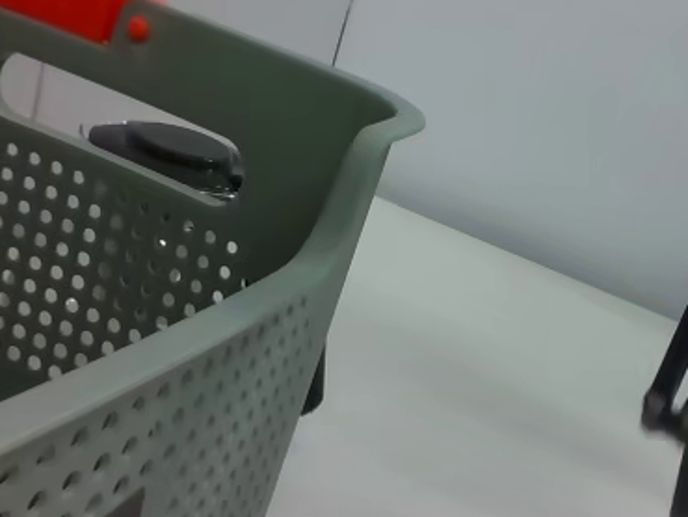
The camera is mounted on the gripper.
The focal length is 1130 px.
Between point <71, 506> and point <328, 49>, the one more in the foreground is point <71, 506>.
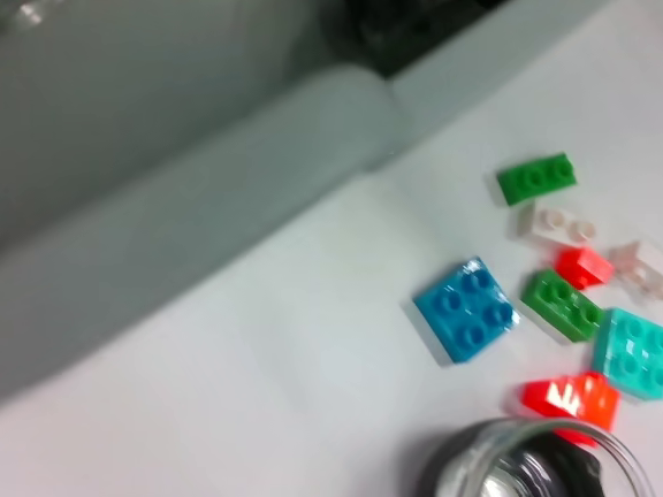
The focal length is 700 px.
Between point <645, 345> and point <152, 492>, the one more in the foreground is point <152, 492>.
